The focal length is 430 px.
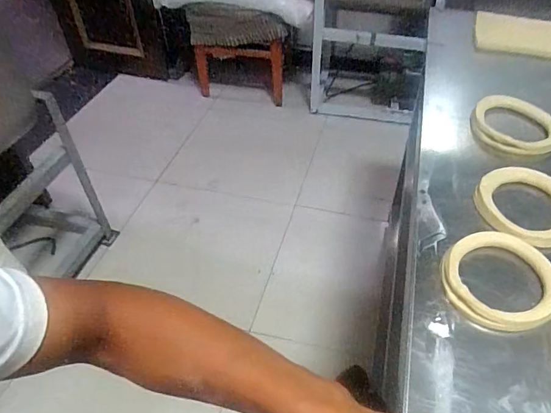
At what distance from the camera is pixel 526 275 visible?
1.585 feet

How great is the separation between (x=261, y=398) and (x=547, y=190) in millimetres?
504

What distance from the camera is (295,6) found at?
2.210 meters

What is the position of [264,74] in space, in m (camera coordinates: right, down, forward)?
(-0.047, -0.706, 2.388)

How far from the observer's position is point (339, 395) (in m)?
0.333

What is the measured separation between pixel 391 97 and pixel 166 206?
126.5 cm

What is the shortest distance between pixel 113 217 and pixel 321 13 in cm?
135.7

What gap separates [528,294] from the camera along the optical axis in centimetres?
46.4

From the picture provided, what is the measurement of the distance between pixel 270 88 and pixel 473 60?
1.542 meters

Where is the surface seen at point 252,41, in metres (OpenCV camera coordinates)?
(-0.109, -0.836, 2.284)

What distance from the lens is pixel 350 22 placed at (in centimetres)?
233.7

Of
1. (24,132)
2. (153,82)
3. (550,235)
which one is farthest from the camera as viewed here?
(153,82)

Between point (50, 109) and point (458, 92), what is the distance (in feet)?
3.688

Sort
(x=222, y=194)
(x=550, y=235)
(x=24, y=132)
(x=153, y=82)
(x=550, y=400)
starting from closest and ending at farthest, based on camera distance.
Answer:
(x=550, y=400) < (x=550, y=235) < (x=24, y=132) < (x=222, y=194) < (x=153, y=82)

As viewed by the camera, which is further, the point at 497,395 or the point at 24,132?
the point at 24,132

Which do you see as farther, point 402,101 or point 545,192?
point 402,101

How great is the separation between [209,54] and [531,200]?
208.4cm

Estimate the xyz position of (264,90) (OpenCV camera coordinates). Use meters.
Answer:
(-0.052, -0.637, 2.454)

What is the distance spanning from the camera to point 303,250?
59.54 inches

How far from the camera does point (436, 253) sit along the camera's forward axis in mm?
517

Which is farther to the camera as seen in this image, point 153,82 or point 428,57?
point 153,82

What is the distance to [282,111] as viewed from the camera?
2.463 meters

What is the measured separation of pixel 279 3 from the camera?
2.233 metres
